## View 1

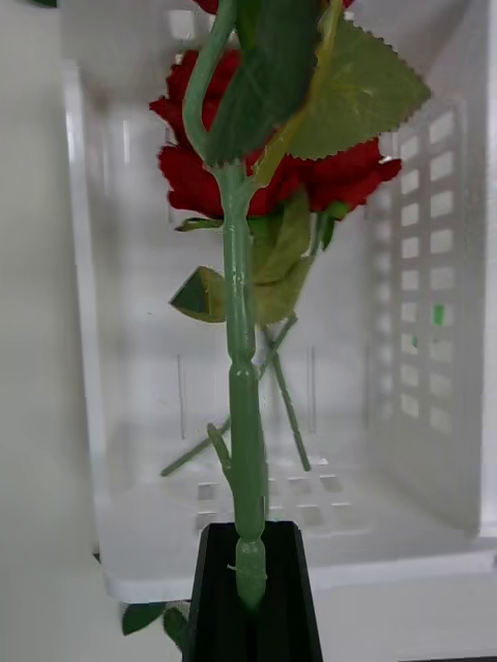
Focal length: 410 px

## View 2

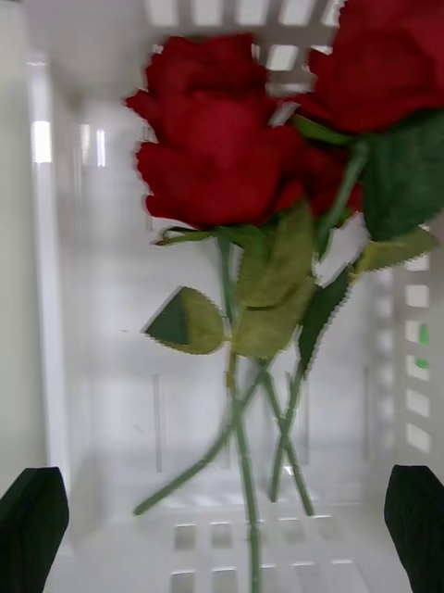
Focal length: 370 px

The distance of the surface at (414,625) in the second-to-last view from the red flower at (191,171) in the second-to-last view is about 44.0 cm.
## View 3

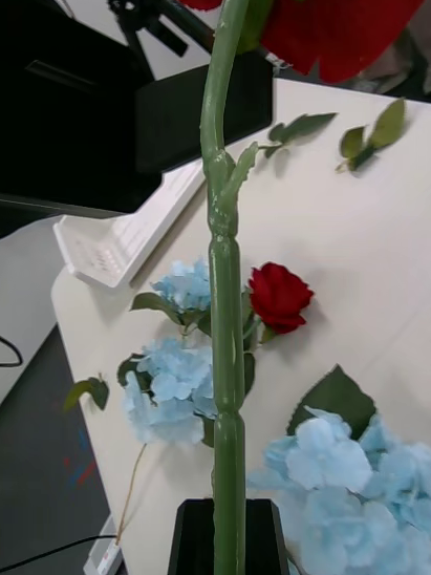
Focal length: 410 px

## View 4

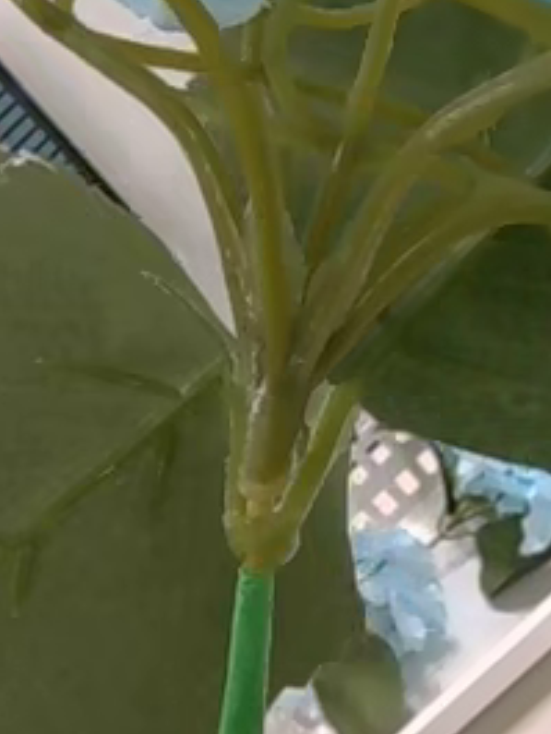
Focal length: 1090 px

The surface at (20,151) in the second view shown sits 26.0 cm from the camera.
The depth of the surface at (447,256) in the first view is 27.3 cm.
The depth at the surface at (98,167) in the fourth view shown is 220.4 cm.
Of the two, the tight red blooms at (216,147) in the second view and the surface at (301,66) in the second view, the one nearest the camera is the tight red blooms at (216,147) in the second view.
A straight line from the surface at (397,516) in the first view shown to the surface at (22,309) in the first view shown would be 32.5 cm long.
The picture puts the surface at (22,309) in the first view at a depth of 32.7 cm.
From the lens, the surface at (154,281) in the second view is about 25.8 cm away.
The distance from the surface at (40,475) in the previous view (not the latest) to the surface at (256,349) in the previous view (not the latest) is 218.6 cm.
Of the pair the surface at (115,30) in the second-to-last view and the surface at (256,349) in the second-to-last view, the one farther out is the surface at (115,30) in the second-to-last view.
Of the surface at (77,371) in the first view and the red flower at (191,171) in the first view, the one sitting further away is the surface at (77,371) in the first view.
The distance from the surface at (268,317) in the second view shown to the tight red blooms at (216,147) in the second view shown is 8.3 cm.
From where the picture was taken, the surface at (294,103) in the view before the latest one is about 72.8 cm away.
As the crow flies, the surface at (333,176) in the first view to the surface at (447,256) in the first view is 9.6 cm.
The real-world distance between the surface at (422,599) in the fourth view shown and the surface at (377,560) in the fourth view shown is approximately 4.0 cm.
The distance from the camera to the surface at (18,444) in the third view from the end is 26.9 cm.
